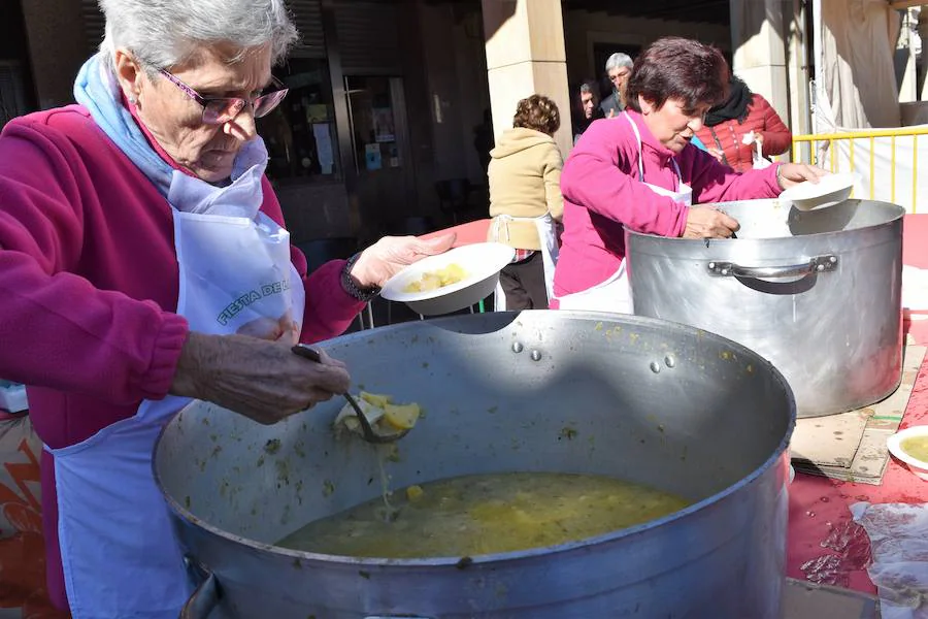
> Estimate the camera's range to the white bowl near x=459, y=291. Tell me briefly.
1.72 meters.
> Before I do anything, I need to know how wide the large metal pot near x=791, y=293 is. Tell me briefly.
My estimate is 0.50 meters.
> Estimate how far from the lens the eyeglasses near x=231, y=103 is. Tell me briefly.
I'd estimate 1.54 meters.
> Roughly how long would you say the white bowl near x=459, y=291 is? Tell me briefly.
Approximately 0.21 meters.
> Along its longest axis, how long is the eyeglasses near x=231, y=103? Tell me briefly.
That's around 0.16 meters.
